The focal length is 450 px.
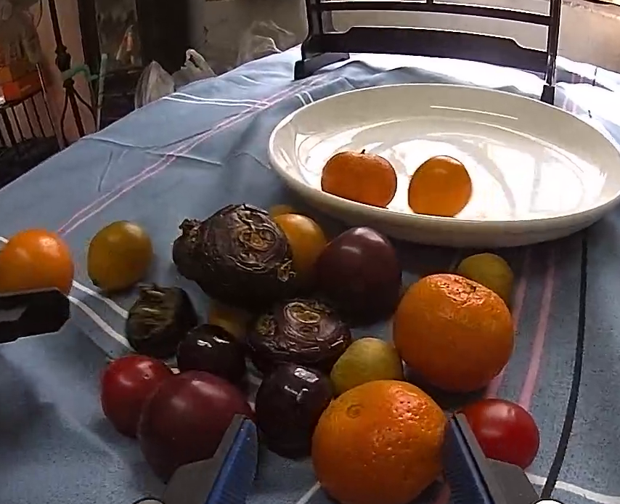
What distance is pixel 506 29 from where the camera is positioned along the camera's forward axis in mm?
1072

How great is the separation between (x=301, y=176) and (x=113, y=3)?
70.61 inches

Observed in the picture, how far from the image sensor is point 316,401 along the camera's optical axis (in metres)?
0.143

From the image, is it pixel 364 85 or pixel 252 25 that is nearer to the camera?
pixel 364 85

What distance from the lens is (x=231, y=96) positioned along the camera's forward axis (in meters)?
0.546

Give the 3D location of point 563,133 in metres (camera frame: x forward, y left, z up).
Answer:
(0.319, -0.205, 0.105)

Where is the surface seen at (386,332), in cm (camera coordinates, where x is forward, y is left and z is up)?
(19.1, -3.3, -3.5)

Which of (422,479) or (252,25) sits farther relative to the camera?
(252,25)

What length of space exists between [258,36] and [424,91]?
1050 millimetres

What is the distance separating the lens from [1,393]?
0.165 meters

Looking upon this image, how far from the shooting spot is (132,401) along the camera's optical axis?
14.9 cm

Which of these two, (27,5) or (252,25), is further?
(27,5)

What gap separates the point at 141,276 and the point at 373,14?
1304 mm

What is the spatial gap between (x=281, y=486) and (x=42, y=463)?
0.093 metres

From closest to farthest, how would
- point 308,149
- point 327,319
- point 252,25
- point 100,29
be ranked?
1. point 327,319
2. point 308,149
3. point 252,25
4. point 100,29

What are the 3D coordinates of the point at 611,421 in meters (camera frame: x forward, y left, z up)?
(0.133, -0.115, -0.062)

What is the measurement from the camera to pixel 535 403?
0.495 feet

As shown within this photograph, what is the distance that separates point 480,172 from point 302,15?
132.9 cm

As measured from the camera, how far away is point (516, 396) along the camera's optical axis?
0.505 ft

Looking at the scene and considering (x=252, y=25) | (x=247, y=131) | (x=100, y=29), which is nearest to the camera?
(x=247, y=131)

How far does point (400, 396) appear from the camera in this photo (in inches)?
4.92

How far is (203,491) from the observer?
0.080 m

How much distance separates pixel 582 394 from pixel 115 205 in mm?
342
